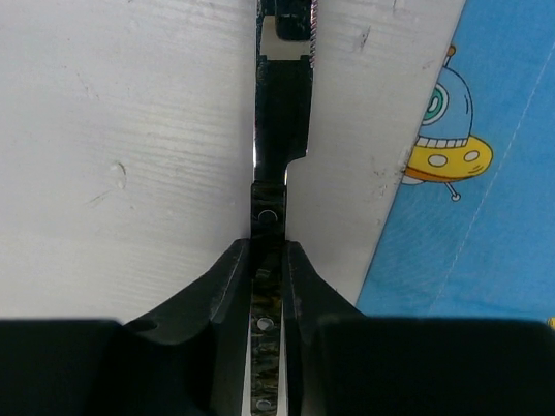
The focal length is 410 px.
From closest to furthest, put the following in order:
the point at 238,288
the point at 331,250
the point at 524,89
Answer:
1. the point at 238,288
2. the point at 524,89
3. the point at 331,250

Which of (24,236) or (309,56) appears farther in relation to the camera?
(24,236)

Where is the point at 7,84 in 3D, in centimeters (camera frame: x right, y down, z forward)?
(-8.5, -3.9, 12.7)

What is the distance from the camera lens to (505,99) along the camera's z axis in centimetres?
12.3

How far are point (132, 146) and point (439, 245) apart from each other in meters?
0.11

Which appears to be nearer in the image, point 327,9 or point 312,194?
point 327,9

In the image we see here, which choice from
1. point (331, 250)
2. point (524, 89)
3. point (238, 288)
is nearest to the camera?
point (238, 288)

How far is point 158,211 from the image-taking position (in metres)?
0.14

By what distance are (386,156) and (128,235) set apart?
97 millimetres

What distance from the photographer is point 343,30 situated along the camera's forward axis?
0.12 m

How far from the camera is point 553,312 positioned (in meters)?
0.16

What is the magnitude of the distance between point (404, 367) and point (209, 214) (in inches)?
4.68

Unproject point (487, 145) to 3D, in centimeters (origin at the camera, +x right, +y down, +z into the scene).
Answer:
(6.8, -2.0, 13.0)

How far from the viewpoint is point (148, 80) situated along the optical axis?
125 mm

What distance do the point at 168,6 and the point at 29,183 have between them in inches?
3.14

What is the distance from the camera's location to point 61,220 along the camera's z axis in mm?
149

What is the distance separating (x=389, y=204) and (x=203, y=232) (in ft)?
0.22

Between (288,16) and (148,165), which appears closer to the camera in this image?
(288,16)

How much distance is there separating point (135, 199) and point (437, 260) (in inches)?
4.43

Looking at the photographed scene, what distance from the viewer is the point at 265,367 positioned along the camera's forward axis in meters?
0.16

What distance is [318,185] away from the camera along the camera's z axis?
0.455 ft

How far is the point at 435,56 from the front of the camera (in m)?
0.12

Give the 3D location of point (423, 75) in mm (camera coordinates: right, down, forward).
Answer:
(44, -40, 121)
